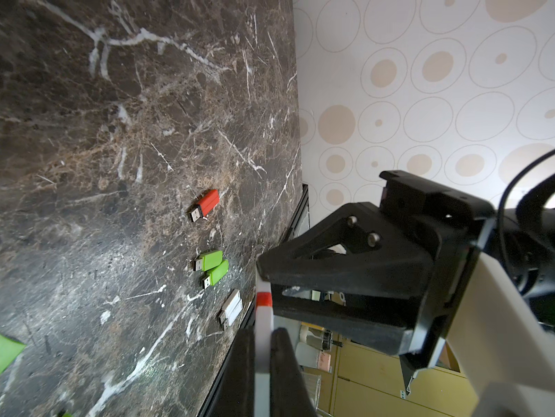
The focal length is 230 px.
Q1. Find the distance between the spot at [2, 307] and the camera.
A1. 4.6 in

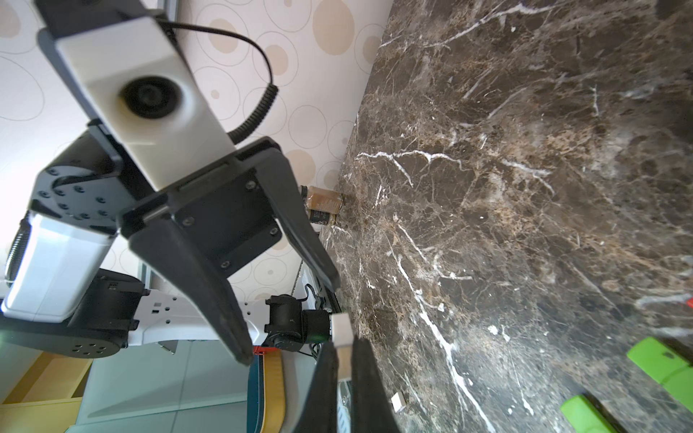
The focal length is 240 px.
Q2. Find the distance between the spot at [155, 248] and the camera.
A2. 4.8 in

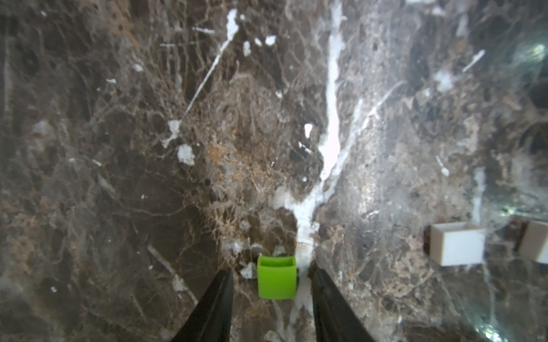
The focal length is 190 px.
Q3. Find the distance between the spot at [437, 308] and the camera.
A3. 3.9 in

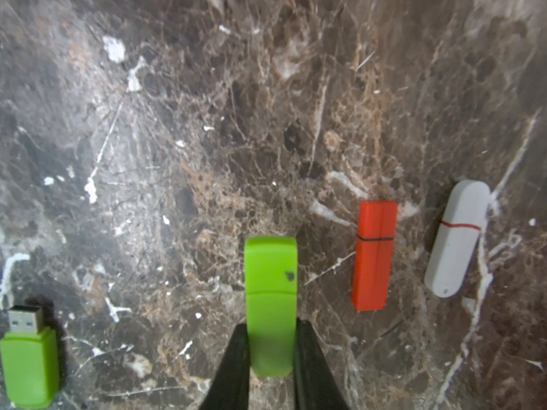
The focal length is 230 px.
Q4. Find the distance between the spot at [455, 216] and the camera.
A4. 4.5 in

